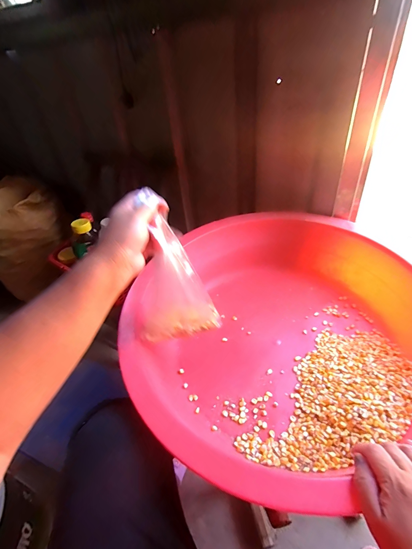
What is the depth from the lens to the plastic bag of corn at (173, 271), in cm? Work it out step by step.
Edges: (157, 214), (213, 328)
Real size across the line of sight ≈ 21.1 cm
Size in the image = sqrt((213 - 157)^2 + (328 - 214)^2) = 127 px
Focal length ≈ 280 px
Depth = focal length * real size / size in the image = 280 * 21.1 / 127 = 46.5 cm
